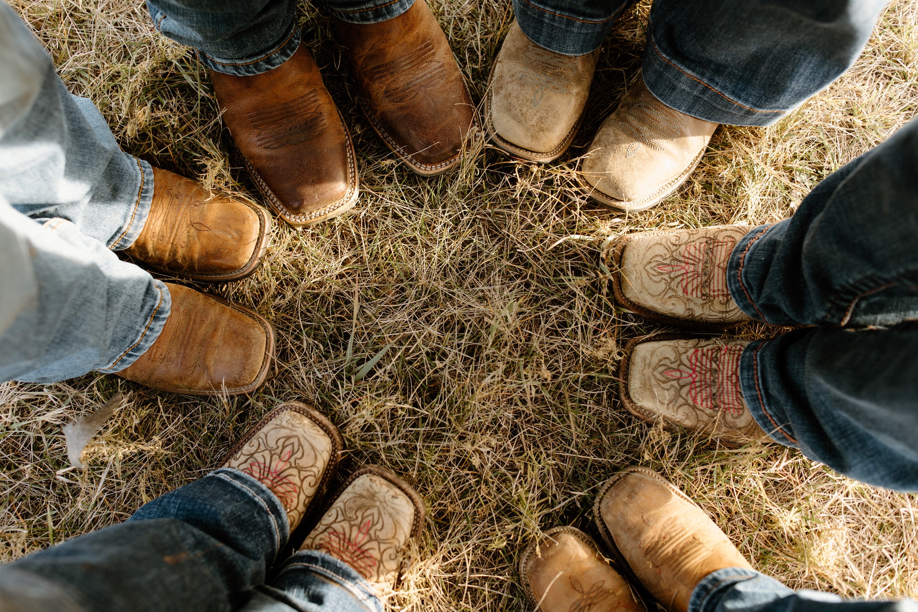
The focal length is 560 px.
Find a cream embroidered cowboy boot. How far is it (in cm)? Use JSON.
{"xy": [689, 385], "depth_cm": 55.4}
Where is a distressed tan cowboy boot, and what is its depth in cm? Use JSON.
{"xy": [206, 348], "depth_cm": 56.1}
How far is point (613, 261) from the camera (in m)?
0.600
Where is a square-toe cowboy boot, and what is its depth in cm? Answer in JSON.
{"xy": [292, 138], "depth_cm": 57.2}
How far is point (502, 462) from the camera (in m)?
0.592
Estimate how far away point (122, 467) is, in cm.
59.0
